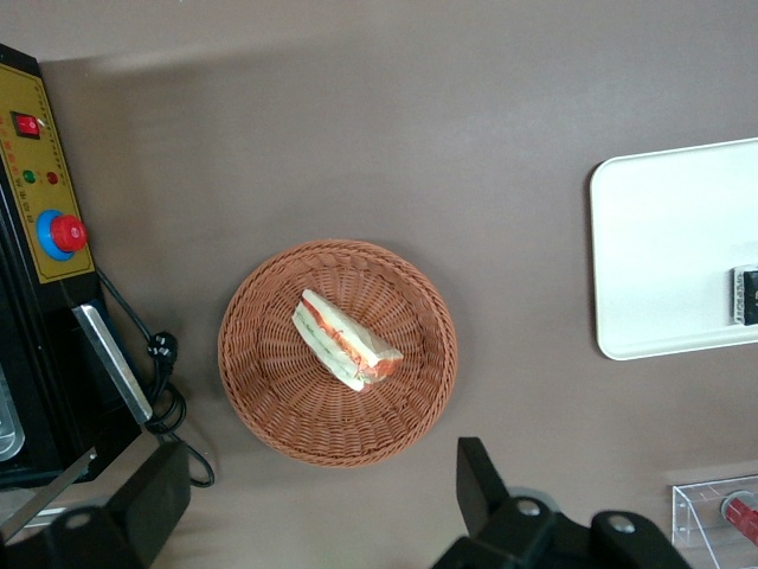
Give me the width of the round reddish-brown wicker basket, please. 11.4 in
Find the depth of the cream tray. 23.5 in
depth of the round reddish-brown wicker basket 23.9 in
